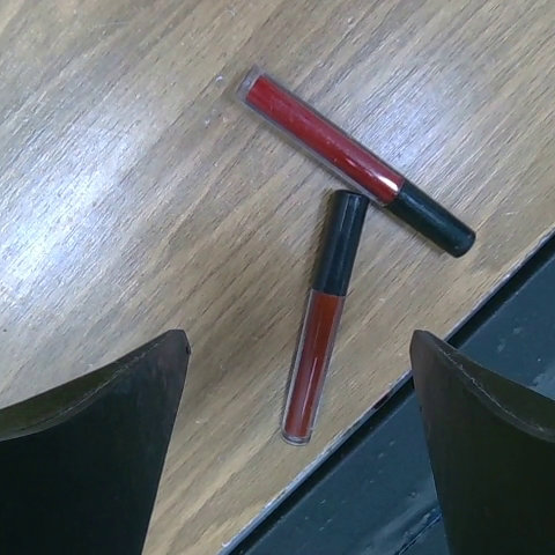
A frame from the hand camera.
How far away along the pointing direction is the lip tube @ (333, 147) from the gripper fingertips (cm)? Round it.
6 cm
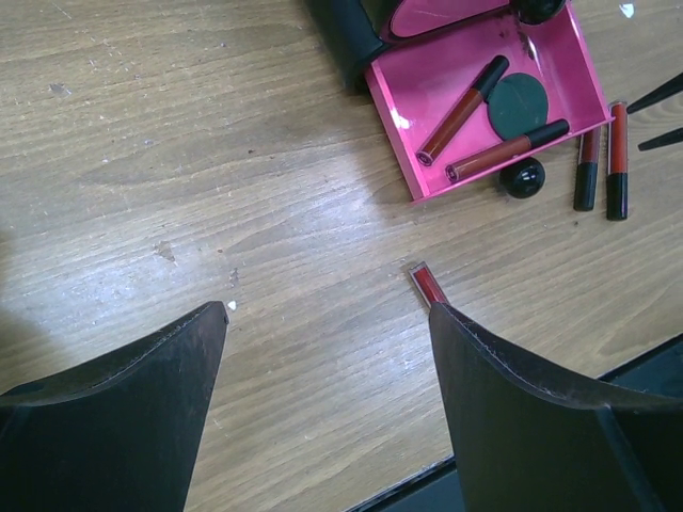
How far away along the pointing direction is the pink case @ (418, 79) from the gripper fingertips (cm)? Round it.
21 cm
